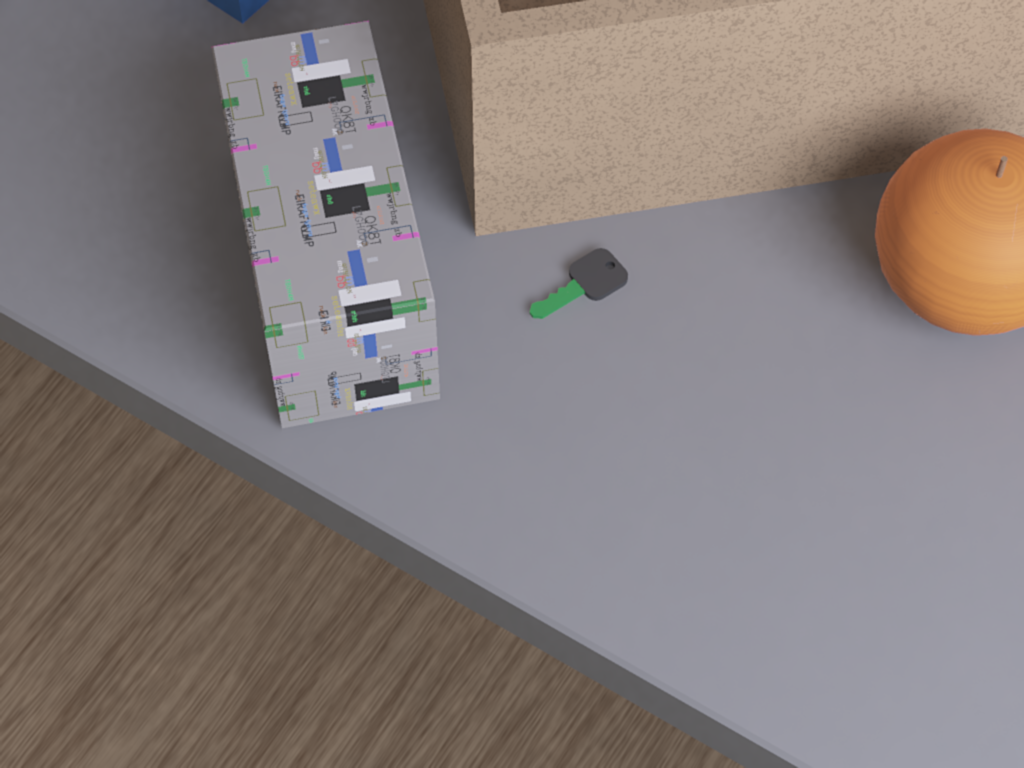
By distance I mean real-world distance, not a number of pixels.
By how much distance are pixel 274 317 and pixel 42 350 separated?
0.14 meters

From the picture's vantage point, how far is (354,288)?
784mm

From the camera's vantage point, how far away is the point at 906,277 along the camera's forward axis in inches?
32.38

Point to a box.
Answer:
(328, 224)

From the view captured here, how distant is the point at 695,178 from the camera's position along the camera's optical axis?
2.880 ft

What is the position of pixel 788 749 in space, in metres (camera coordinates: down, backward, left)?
(0.131, -0.767, -0.099)

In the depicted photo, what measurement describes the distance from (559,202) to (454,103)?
6.0 centimetres

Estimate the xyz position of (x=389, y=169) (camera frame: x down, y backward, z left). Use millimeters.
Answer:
(-81, -812, 46)

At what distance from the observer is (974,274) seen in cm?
80.4

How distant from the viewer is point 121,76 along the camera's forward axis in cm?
92.6

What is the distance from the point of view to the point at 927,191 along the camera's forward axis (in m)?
0.81

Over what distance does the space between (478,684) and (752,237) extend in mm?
662

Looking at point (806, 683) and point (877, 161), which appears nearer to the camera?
point (806, 683)

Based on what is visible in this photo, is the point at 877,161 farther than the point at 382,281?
Yes

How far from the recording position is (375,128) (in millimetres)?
822

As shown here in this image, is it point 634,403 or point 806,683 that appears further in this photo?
point 634,403

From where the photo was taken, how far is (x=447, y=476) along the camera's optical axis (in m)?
0.82

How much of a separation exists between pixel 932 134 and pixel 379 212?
0.789ft
